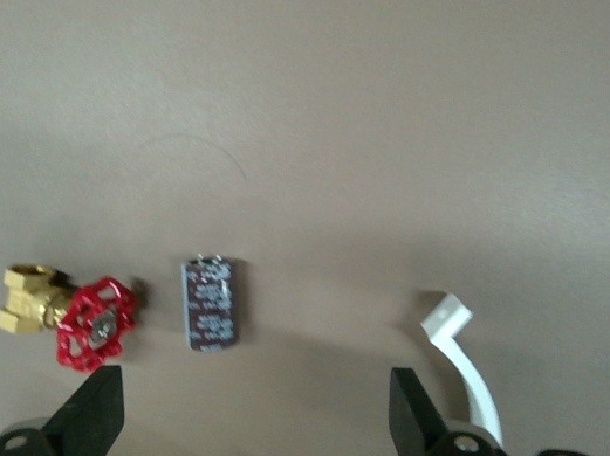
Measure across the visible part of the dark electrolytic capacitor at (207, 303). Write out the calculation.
Real span ~ 2.7 cm
Edge pixels: (183, 305), (234, 302)
Span in the image = sqrt((234 - 183)**2 + (305 - 302)**2) = 51 px
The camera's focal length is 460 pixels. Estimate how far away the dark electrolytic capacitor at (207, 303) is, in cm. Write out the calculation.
Distance from the camera = focal length * real span / span in the image = 460 * 2.7 / 51 = 24.4 cm
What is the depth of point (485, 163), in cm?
25.0
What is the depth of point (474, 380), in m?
0.234
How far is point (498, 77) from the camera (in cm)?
24.6
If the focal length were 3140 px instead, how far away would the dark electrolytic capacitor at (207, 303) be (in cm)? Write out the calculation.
Distance from the camera = focal length * real span / span in the image = 3140 * 2.7 / 51 = 166.2 cm
